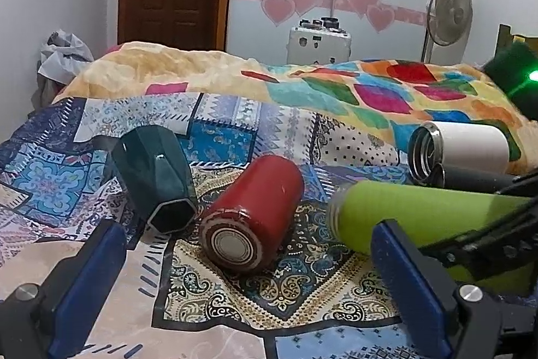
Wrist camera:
- If this picture were rotated 180 degrees, would the red cup at (255, 211) end up to the left or right of the dark green faceted cup at (154, 184)?
[1] right
[2] left
- [2]
- Seen from the camera, in which direction would pushing the dark green faceted cup at (154, 184) sideways first bring it nearer to the red cup at (255, 211): left or right?
[1] left
[2] right
- [2]
